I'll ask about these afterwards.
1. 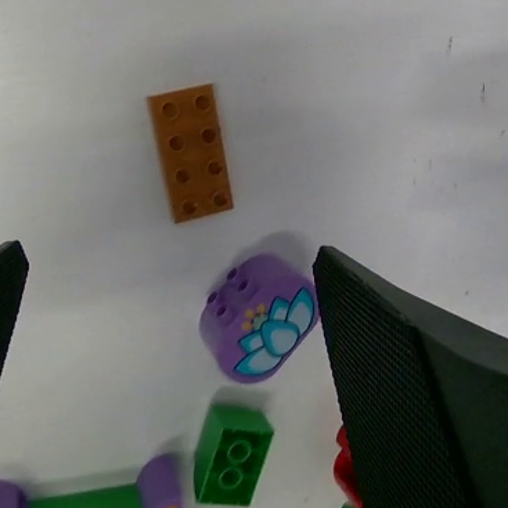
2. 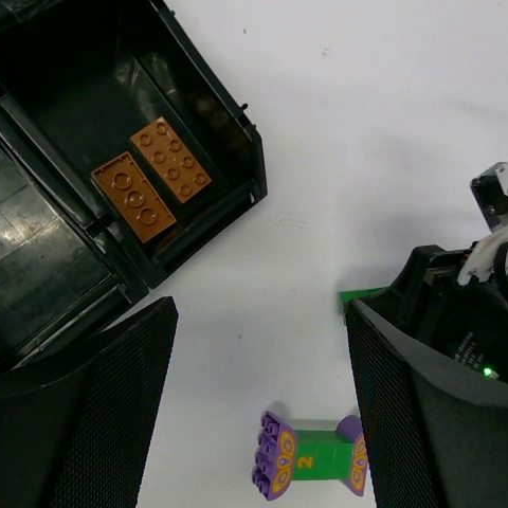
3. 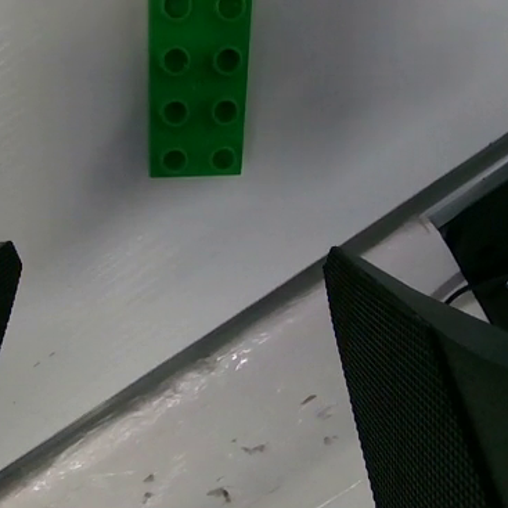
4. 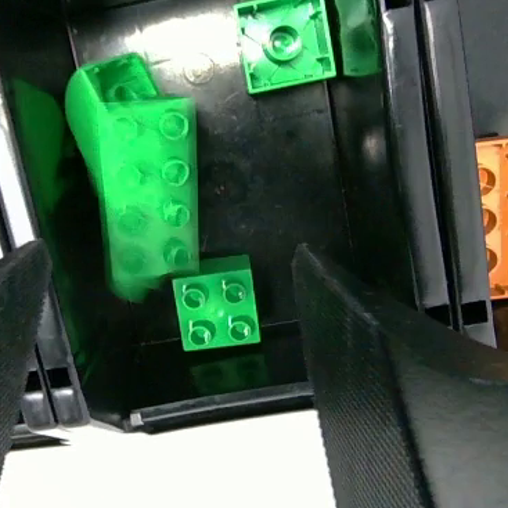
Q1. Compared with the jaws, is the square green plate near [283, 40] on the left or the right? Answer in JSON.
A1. {"result": "right"}

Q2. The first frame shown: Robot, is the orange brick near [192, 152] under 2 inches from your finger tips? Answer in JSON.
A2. {"result": false}

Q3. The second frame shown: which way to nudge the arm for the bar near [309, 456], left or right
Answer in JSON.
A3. {"result": "right"}

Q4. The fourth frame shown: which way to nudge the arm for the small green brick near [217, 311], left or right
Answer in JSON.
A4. {"result": "right"}

